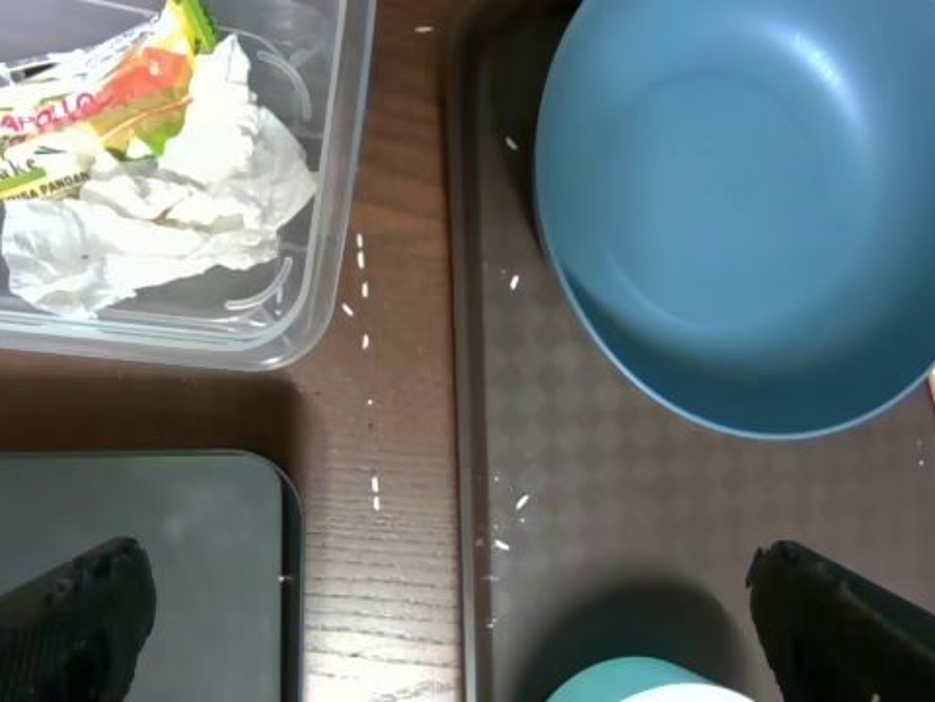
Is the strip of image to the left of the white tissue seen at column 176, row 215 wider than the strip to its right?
No.

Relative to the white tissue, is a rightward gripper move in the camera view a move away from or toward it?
Away from.

